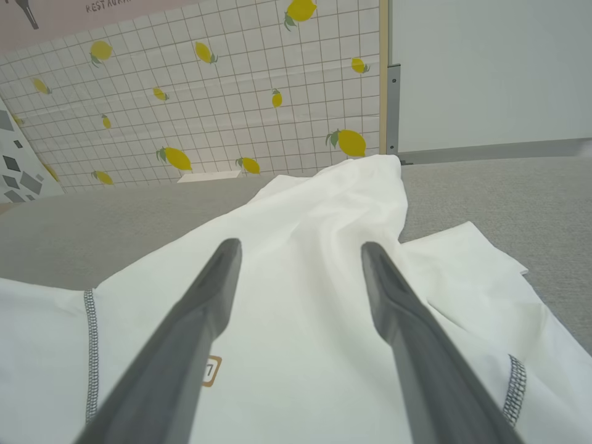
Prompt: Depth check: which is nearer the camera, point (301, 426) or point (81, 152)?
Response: Point (301, 426)

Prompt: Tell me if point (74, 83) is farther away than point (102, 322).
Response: Yes

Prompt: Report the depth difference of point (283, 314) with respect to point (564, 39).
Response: -56.7 cm

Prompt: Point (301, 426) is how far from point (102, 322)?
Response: 18.4 cm

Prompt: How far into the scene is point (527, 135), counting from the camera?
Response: 97.9 cm

